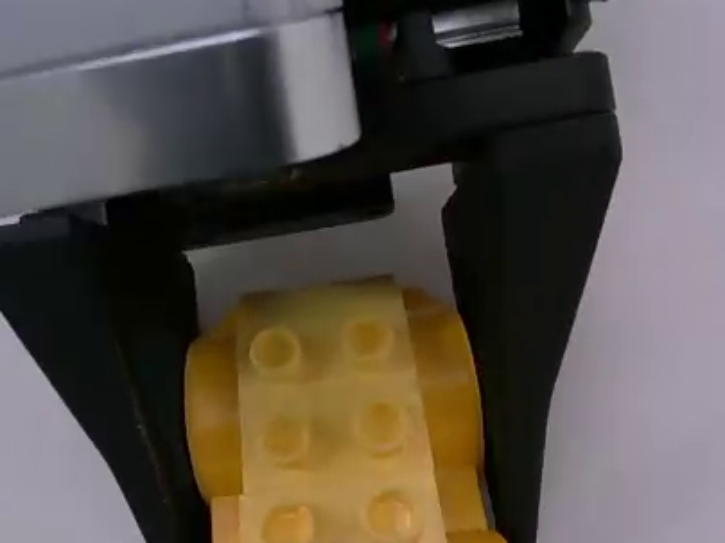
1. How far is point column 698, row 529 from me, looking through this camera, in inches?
That's 5.7 in.
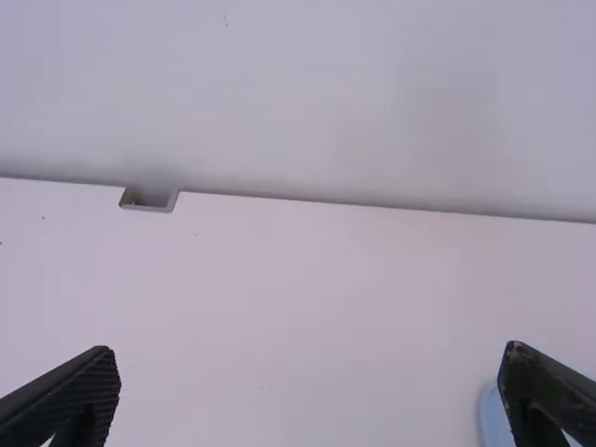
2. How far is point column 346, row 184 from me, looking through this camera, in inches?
That's 18.1 in.
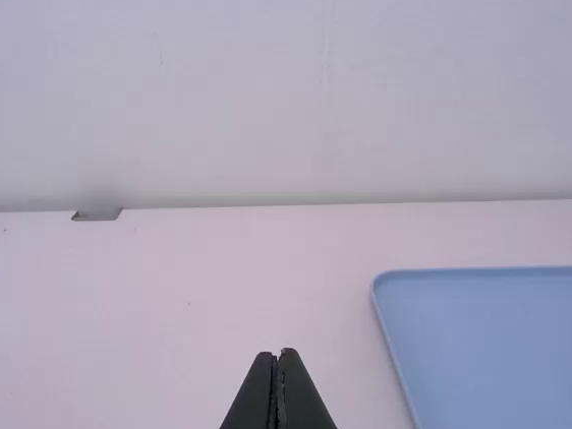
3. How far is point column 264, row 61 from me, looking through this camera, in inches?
That's 20.1 in.
